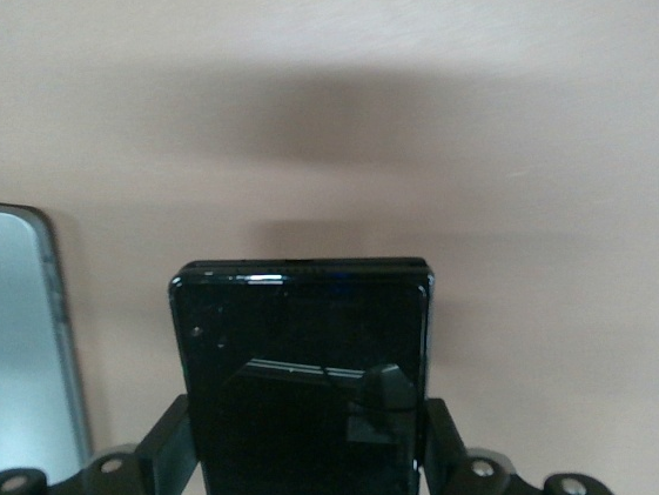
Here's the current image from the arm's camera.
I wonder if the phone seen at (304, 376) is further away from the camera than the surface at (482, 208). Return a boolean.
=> False
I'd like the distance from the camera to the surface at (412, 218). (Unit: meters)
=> About 0.182 meters
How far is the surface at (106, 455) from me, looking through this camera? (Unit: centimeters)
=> About 11.6 centimeters
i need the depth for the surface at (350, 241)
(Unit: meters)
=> About 0.188 meters
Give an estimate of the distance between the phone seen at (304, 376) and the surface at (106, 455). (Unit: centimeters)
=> About 5.4 centimeters
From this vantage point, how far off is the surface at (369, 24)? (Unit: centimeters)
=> About 15.8 centimeters
